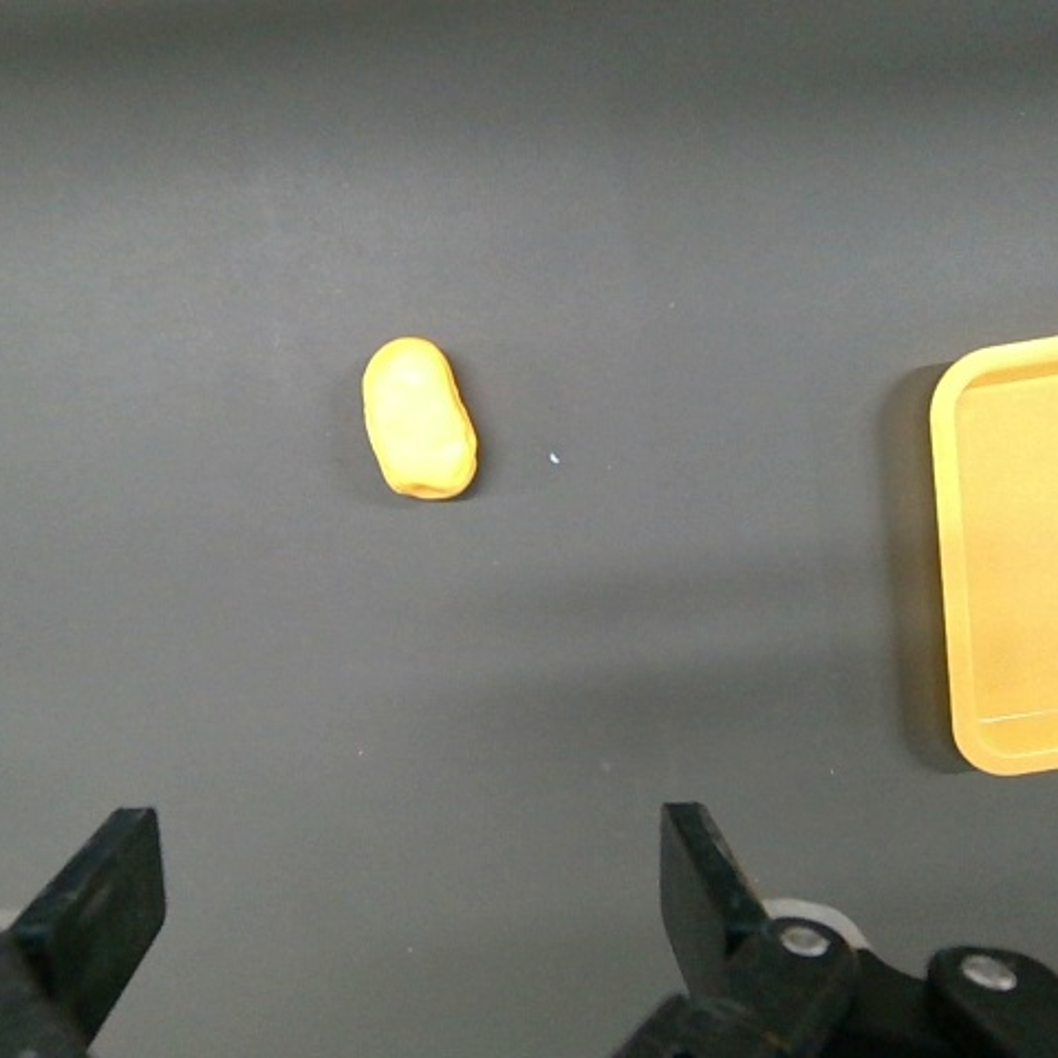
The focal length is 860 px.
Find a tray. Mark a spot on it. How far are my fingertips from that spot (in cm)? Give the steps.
Where the fingertips would meet: pixel (413, 861), depth ≈ 16.4 cm
Tray: pixel (1045, 428), depth ≈ 51.3 cm
Forward = object depth - fingertip depth = 51.3 - 16.4 = 34.9 cm
Right of the fingertips ≈ 36.1 cm
Down from the fingertips ≈ -12.9 cm
Straight-line distance = √(forward² + right² + down²) = √(34.9² + 36.1² + (-12.9)²) = 51.8 cm
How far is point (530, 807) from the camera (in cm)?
55.4
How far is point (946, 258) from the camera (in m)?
0.502
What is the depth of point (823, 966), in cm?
10.0
